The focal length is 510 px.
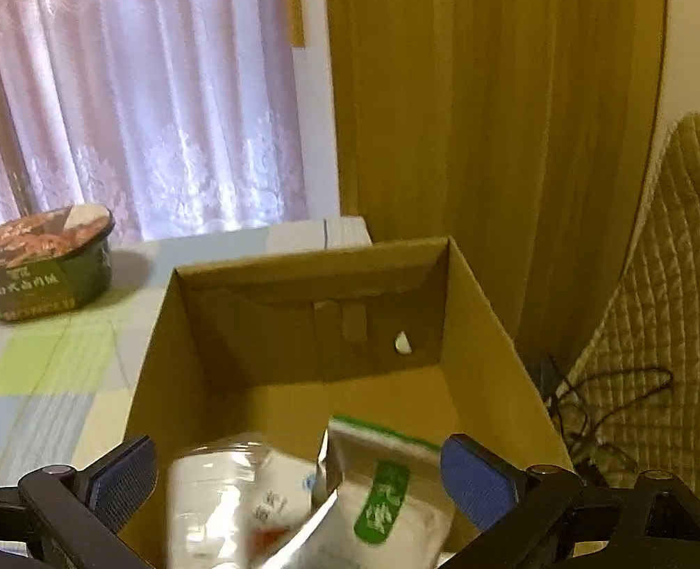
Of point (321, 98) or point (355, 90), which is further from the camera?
point (321, 98)

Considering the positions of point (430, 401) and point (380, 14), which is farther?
point (380, 14)

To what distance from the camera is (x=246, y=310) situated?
392mm

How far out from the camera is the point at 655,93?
65.7 centimetres

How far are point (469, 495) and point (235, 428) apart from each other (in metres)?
0.32

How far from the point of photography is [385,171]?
67.4 centimetres

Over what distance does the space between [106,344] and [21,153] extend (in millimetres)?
1180

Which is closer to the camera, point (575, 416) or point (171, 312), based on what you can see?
point (171, 312)

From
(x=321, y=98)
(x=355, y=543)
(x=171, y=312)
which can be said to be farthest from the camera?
(x=321, y=98)

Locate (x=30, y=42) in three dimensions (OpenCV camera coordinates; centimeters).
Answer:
(-87.6, -70.8, 115.2)

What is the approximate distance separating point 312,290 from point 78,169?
4.330 ft

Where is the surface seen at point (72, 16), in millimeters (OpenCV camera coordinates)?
(-742, -764, 1153)

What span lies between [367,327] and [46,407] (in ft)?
1.01

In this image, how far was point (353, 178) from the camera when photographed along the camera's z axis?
0.67 metres

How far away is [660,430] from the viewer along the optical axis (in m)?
0.61

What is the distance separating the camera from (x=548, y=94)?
2.114 feet

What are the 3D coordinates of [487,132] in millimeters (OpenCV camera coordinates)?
(188, -205, 663)

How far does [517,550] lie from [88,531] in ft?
0.21

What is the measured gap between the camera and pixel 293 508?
312 millimetres

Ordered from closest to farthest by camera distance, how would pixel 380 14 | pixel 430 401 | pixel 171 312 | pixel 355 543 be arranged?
pixel 355 543, pixel 171 312, pixel 430 401, pixel 380 14

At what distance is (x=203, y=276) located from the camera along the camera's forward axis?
371mm

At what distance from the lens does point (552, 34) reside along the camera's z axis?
1.954ft

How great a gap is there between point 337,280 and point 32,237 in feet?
1.24
